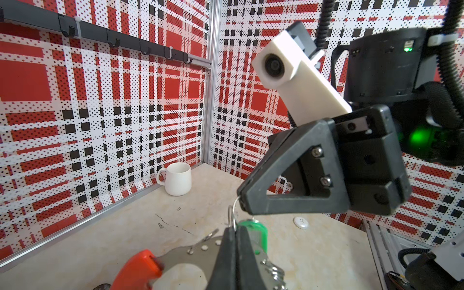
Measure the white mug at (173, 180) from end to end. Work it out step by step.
Physical size ≈ 11.2 cm
Edge pixels: (173, 163), (173, 195)
Apparent size = 195 − 163 = 32 px
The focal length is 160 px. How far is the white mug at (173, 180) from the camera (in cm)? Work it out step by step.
Distance = focal length × physical size ÷ apparent size = 160 × 11.2 ÷ 32 = 56.0 cm
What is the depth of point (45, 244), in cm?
39.0
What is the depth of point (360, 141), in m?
0.117
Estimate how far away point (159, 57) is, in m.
0.545
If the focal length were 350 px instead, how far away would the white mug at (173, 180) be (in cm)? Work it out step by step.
Distance = focal length × physical size ÷ apparent size = 350 × 11.2 ÷ 32 = 122.5 cm
